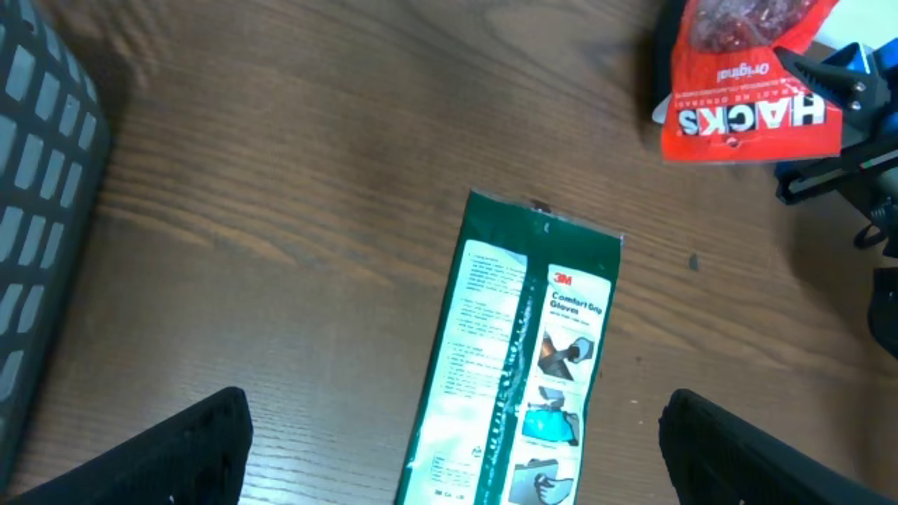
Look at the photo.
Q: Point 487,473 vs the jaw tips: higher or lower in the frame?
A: lower
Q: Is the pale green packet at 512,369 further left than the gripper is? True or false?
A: false
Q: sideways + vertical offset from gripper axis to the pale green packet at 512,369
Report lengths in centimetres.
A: right 4.7cm / down 16.3cm
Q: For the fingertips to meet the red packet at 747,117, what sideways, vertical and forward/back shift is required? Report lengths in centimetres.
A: right 20.9cm / up 1.8cm / forward 26.0cm
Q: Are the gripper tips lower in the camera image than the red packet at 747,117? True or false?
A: true
